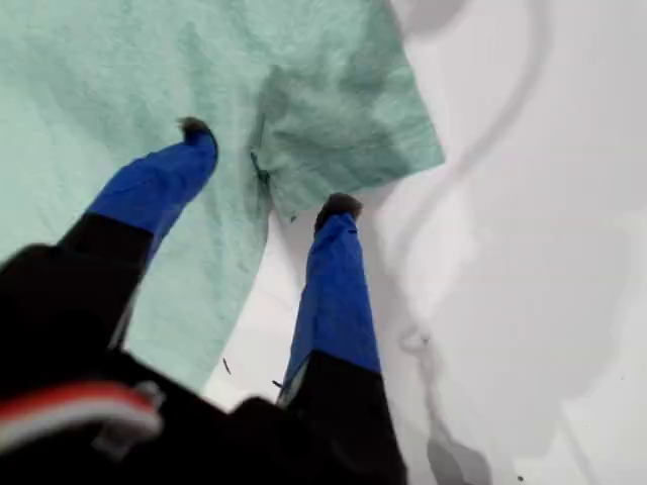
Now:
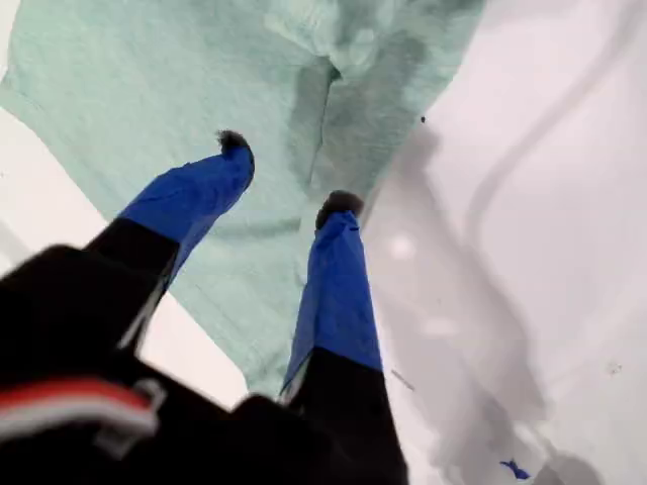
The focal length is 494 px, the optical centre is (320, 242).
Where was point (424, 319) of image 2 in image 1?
[286, 307]
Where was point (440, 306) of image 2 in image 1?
[293, 292]
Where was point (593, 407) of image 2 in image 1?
[433, 351]
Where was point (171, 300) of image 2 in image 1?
hidden
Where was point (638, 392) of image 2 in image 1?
[460, 328]
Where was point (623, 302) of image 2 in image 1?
[419, 252]
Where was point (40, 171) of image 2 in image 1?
out of view
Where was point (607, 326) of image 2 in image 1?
[416, 276]
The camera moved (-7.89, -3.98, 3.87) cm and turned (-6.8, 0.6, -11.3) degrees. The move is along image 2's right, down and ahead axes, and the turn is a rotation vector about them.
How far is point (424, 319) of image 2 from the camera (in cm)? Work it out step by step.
In image 1: (286, 307)
Lens distortion: small
With the camera's turn undone = (286, 307) rotated by (6.8, -0.6, 11.3) degrees = (275, 240)
Disparity in x = 275 - 424 = -149 px
Pixels from centre = 275 - 320 = -45 px
Depth = (focal length * move right - pixels from centre * move ahead) / disparity = (494 * (-7.89) - (-45) * 3.87) / (-149) = (-3897.66 - (-174.15)) / (-149) = -3723.51 / (-149) = 25.0 cm
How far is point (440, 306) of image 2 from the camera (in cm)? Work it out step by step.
In image 1: (293, 292)
Lens distortion: small
With the camera's turn undone = (293, 292) rotated by (6.8, -0.6, 11.3) degrees = (284, 227)
Disparity in x = 284 - 440 = -156 px
Pixels from centre = 284 - 320 = -36 px
Depth = (focal length * move right - pixels from centre * move ahead) / disparity = (494 * (-7.89) - (-36) * 3.87) / (-156) = (-3897.66 - (-139.32)) / (-156) = -3758.34 / (-156) = 24.1 cm
